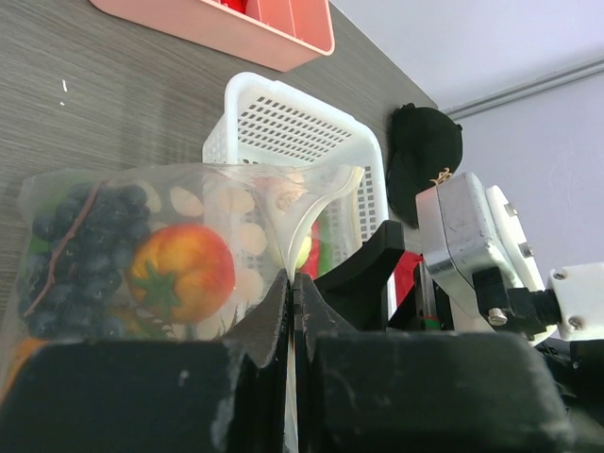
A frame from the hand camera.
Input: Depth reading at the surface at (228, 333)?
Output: 3.3 in.
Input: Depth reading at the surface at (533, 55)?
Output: 32.1 in.
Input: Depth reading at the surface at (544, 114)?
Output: 34.6 in.
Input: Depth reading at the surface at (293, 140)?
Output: 18.8 in.
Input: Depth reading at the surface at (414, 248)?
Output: 31.0 in.
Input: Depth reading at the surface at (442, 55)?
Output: 32.8 in.
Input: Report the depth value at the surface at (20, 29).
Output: 12.2 in.
